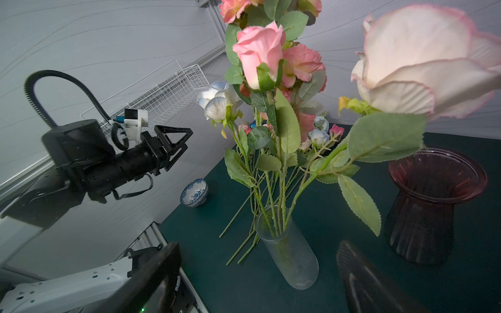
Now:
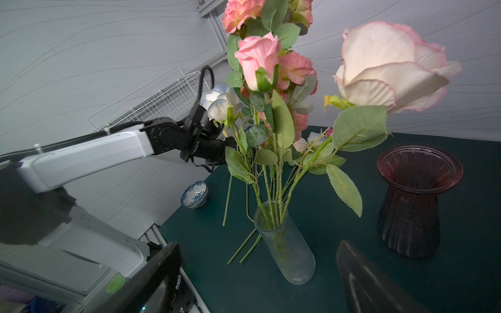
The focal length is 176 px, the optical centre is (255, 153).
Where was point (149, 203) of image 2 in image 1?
[148, 201]
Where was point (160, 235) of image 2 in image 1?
[160, 234]
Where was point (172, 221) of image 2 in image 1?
[171, 219]
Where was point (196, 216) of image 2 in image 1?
[196, 214]
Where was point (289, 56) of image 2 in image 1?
[295, 49]
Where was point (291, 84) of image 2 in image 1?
[297, 80]
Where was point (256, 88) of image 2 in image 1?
[257, 87]
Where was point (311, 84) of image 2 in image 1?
[320, 81]
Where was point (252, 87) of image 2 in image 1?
[253, 86]
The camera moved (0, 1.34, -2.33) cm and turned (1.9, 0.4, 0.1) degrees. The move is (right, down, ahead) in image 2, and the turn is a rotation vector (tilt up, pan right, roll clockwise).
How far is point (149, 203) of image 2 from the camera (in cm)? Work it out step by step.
Match in image 1: (148, 201)
Lens distortion: small
Corrected for the turn = (148, 201) rotated by (-1.9, -0.4, -0.1) degrees = (145, 208)
Disparity in y = 208 - 203 = 5 px, too small to triangulate
Estimated depth ~ 75.3 cm
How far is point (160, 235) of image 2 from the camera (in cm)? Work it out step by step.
Match in image 1: (160, 234)
Lens distortion: small, but non-square pixels can throw off triangulation
Estimated depth ~ 68.9 cm
